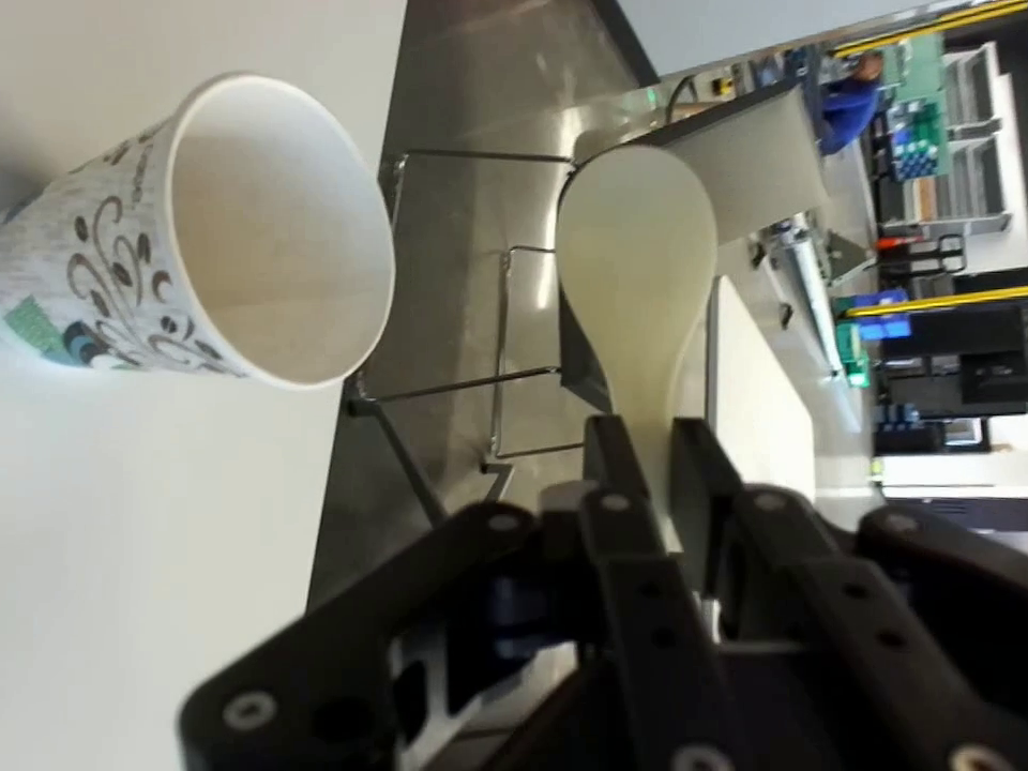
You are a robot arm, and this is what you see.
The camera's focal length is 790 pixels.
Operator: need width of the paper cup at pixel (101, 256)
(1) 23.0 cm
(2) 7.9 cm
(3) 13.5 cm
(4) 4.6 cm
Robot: 2
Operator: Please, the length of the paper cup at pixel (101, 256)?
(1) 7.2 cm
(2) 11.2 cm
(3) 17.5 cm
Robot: 2
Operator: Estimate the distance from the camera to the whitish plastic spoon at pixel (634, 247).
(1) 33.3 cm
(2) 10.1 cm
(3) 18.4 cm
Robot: 3
